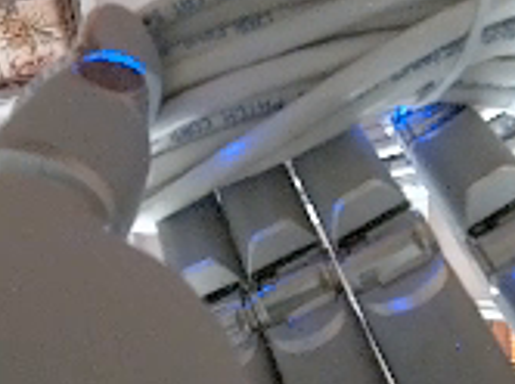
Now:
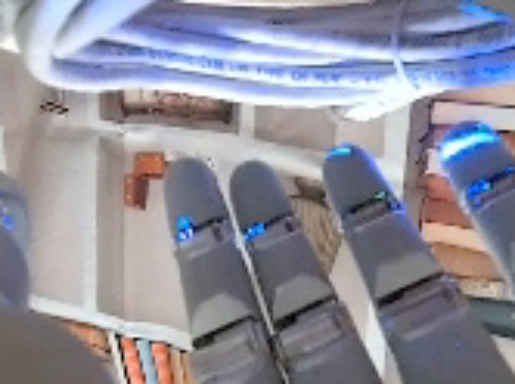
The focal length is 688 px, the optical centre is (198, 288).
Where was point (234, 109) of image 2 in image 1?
hidden
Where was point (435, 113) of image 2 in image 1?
hidden
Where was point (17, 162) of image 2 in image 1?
out of view
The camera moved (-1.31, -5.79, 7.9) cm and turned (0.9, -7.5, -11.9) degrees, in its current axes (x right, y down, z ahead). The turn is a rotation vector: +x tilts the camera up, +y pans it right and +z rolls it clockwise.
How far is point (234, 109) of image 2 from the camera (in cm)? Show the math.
Match in image 1: hidden, so can't triangulate
Estimated depth ≈ 64.3 cm
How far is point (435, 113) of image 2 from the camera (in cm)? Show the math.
Match in image 1: hidden, so can't triangulate
Estimated depth ≈ 52.8 cm
